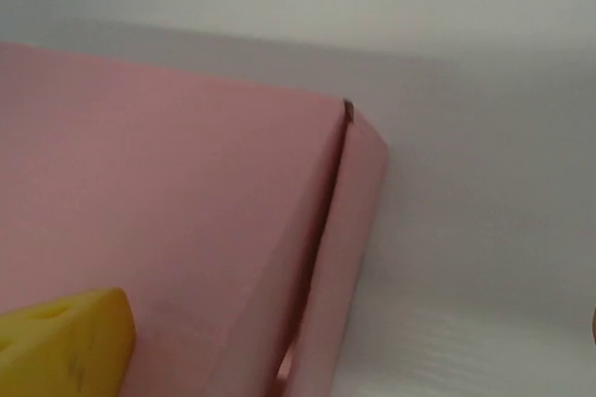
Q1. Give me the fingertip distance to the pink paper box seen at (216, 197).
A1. ~44 millimetres.

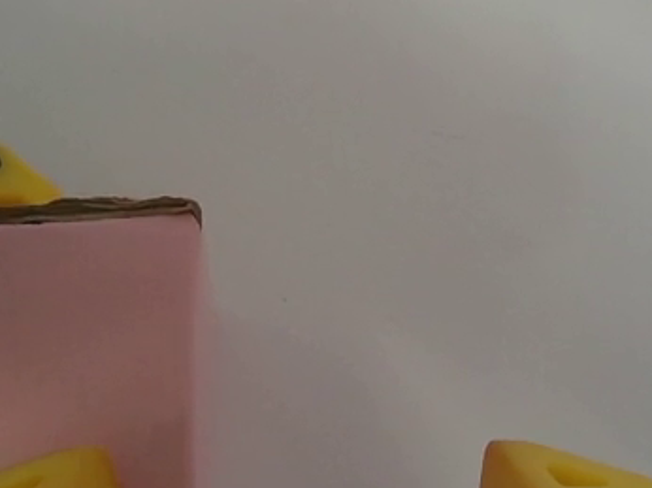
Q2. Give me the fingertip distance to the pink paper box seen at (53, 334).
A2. ~37 millimetres.

